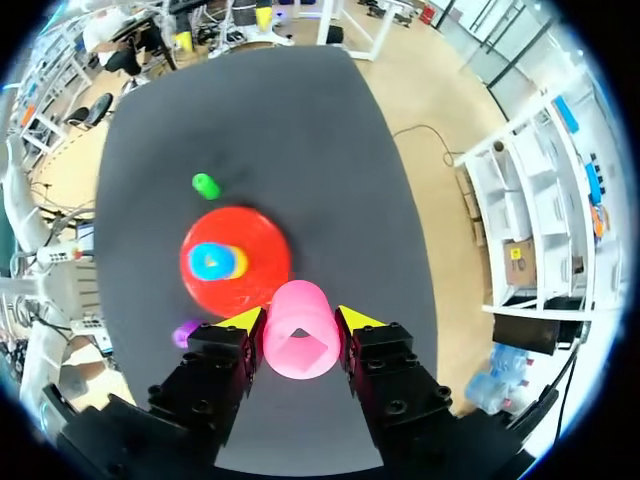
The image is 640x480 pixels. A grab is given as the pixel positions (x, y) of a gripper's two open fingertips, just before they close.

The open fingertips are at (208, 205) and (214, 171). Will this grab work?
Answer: Yes

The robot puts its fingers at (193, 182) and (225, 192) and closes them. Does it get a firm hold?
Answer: Yes

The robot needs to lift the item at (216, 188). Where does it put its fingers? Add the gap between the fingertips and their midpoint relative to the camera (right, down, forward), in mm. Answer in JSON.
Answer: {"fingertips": [[195, 190], [221, 188]], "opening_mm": 47, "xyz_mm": [-158, -71, 306]}

